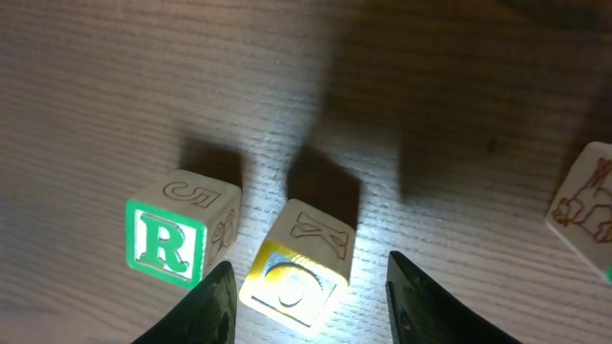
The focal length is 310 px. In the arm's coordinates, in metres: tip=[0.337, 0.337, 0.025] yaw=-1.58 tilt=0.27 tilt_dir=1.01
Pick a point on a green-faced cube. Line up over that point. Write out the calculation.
Green-faced cube: pixel (182, 214)
Spot straight below the gripper: (304, 280)
Gap right in the picture ≈ -0.040 m
Gap up in the picture ≈ 0.018 m
Picture right, in the arm's axes = (cos(yaw), sin(yaw)) = (cos(-1.58), sin(-1.58)) = (-0.009, -1.000)
Picture up, in the arm's axes = (-sin(yaw), cos(yaw)) = (1.000, -0.009)
Move = gap right × picture right + gap up × picture up = -0.040 × (-0.009, -1.000) + 0.018 × (1.000, -0.009) = (0.018, 0.040) m
Goal = tip + move = (0.337, 0.337) + (0.018, 0.040) = (0.355, 0.377) m
Length of the move = √(0.018² + 0.040²) = 0.044 m
Lined up already (within 0.02 m)? 0.044 ≥ 0.02, so no
